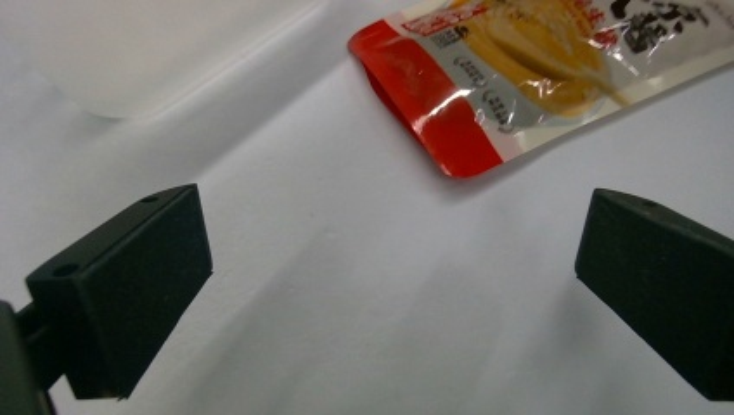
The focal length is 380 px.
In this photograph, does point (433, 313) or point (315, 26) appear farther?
point (315, 26)

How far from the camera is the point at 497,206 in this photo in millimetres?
132

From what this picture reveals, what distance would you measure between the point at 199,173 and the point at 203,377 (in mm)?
73

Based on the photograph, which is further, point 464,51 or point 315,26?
point 315,26

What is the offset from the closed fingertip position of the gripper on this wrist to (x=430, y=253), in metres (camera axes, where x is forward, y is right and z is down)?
(0.014, 0.011, 0.013)

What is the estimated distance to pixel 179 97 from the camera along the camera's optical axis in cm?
16.1

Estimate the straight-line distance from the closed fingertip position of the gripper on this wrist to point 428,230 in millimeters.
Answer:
21

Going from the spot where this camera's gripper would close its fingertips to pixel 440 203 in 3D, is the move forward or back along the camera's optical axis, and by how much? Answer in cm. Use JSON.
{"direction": "forward", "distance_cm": 2.2}

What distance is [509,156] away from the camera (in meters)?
0.133

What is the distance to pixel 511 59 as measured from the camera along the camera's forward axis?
0.460 ft

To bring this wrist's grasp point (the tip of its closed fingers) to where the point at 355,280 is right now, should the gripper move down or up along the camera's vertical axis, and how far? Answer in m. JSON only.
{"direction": "down", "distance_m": 0.022}

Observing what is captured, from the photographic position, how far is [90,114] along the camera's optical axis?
16.0 centimetres

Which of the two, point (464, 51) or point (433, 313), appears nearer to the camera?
point (433, 313)

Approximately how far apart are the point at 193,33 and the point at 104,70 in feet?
0.113

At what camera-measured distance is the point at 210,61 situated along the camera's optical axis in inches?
6.37

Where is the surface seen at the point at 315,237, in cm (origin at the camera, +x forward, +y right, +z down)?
(13.0, -1.8, 1.0)

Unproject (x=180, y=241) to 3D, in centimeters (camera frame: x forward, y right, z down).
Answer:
(7.7, -3.8, 0.7)

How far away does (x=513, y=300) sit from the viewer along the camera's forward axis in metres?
0.117

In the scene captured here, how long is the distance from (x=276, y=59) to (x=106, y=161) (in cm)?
8.2

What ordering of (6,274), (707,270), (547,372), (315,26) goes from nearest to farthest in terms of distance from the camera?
1. (707,270)
2. (547,372)
3. (6,274)
4. (315,26)

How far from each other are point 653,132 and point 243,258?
0.525 feet

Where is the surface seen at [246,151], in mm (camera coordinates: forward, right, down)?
(147, -47, -22)

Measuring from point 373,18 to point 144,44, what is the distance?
0.329 feet

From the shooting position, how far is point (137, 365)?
0.065m

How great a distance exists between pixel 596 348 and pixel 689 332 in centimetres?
5.1

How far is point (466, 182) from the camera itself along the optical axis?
13.7cm

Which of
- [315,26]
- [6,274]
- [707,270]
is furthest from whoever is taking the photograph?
[315,26]
